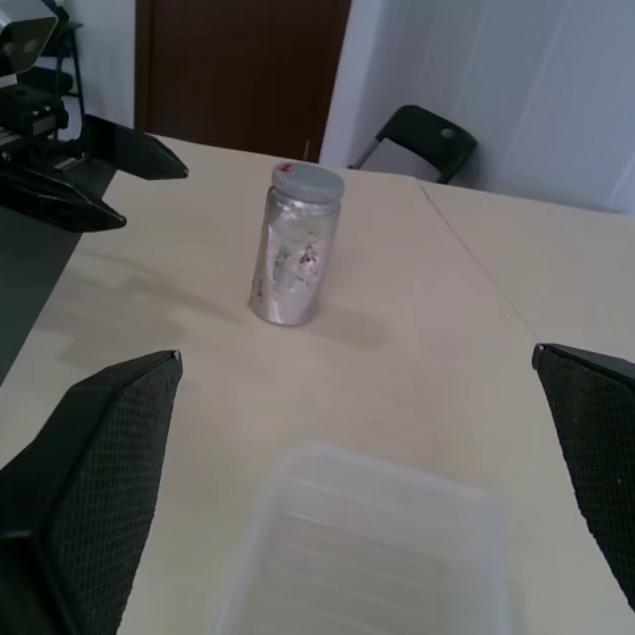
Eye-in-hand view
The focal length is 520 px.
Measured end to end, the greyish-white lid is approximately 4.7 cm.
From where the picture was taken, the greyish-white lid is about 33.5 cm away.
